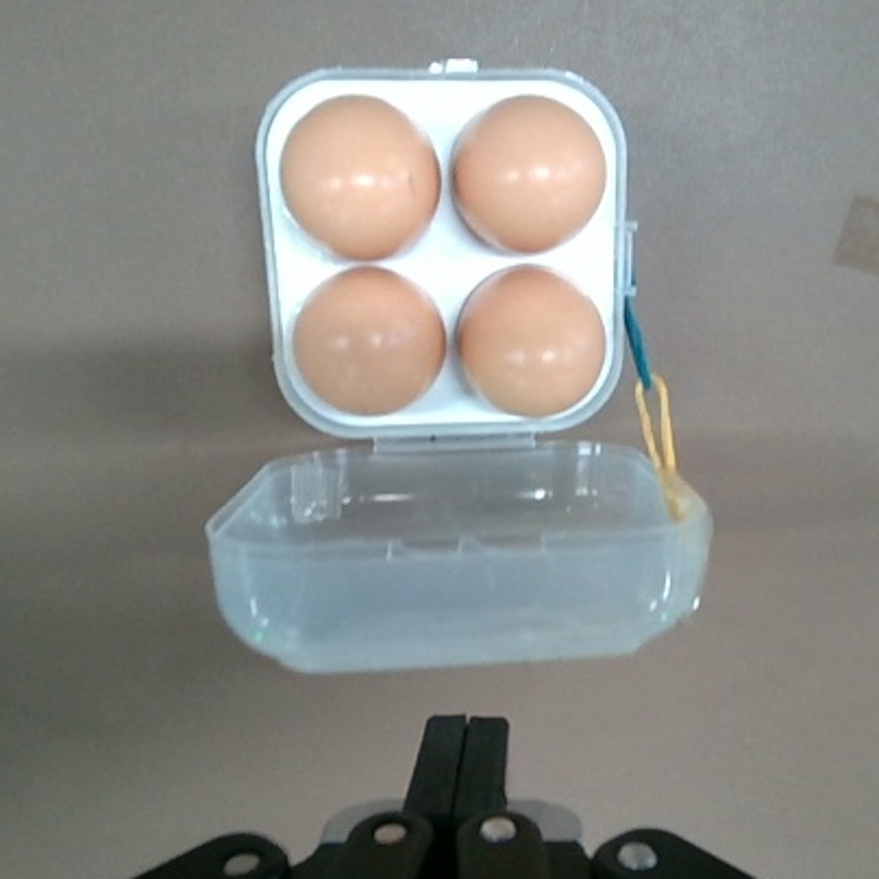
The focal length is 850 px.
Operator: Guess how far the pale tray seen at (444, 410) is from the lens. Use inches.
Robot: around 9.5 inches
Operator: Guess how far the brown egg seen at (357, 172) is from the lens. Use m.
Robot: around 0.212 metres
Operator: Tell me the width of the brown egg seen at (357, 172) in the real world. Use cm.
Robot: around 4.3 centimetres
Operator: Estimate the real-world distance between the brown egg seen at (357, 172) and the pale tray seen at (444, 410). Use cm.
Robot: around 6.8 centimetres
